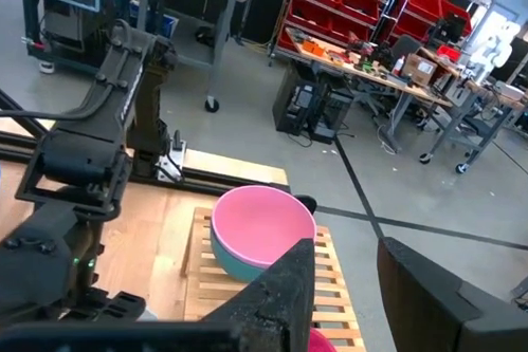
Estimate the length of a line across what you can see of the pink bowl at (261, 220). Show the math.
Actual span: about 13.3 cm
Edge pixels: (222, 244), (297, 200)
Span in pixels = sqrt((297 - 222)^2 + (244 - 200)^2) = 87 px
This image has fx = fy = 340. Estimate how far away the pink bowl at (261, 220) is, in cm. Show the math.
Depth = focal length * actual span / span in pixels = 340 * 13.3 / 87 = 52.0 cm
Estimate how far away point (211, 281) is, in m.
0.483
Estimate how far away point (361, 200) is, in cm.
285.2
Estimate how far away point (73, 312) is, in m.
0.385
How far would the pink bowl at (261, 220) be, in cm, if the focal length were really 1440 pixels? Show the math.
Depth = focal length * actual span / span in pixels = 1440 * 13.3 / 87 = 220.1 cm
